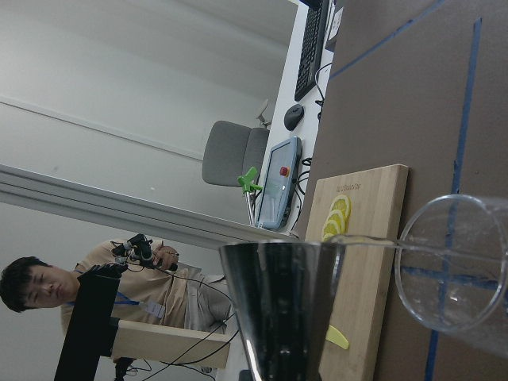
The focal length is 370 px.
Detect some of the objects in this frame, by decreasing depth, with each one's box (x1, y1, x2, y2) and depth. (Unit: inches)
gray office chair: [202, 121, 269, 187], 91.2 in
green clamp: [237, 167, 263, 194], 53.0 in
black keyboard: [294, 0, 329, 102], 49.8 in
black computer mouse: [284, 104, 304, 131], 49.1 in
yellow lemon slice: [330, 194, 351, 221], 24.0 in
yellow lemon slice: [321, 220, 341, 240], 23.8 in
yellow lemon slice: [327, 210, 346, 234], 23.8 in
wooden cutting board: [306, 164, 408, 381], 21.0 in

